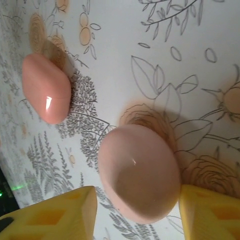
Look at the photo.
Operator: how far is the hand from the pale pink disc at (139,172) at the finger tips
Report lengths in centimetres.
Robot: approximately 1.6 centimetres
